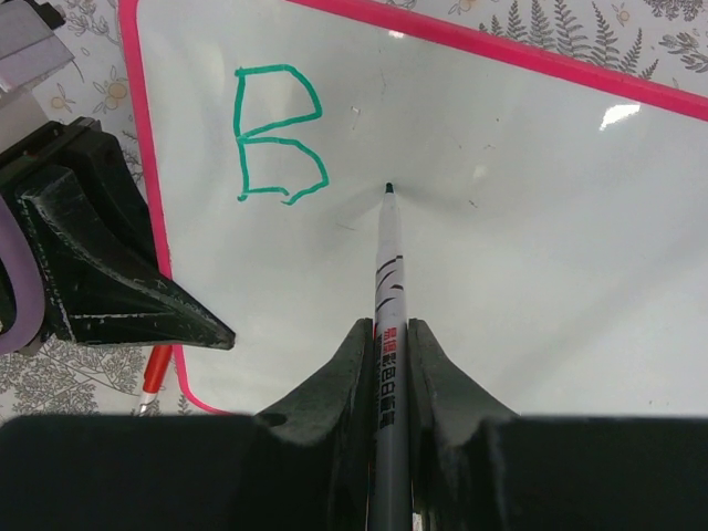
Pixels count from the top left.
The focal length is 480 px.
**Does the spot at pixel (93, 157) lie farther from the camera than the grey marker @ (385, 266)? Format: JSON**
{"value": true}

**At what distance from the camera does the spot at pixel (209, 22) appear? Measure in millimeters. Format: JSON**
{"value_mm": 161}

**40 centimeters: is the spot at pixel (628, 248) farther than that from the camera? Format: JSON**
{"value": false}

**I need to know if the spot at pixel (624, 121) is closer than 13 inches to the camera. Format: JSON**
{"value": true}

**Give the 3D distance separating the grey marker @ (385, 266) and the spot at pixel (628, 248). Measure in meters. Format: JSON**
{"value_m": 0.104}

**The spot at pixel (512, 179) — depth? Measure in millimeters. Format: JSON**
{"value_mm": 173}

